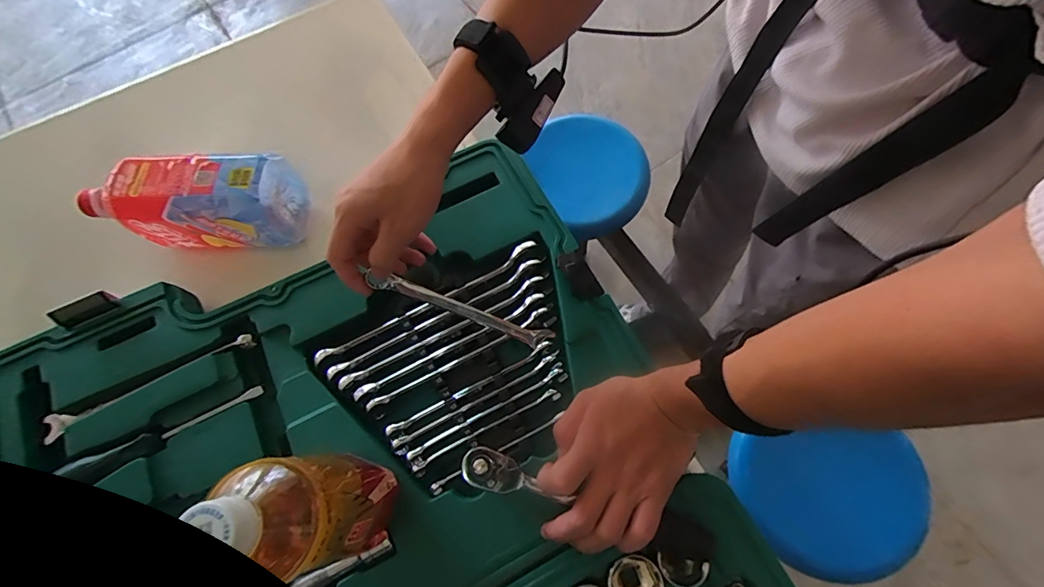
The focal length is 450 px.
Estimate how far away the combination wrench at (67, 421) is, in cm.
42.1
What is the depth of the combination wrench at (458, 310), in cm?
40.6
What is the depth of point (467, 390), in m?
0.41
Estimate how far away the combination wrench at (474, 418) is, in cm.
40.5
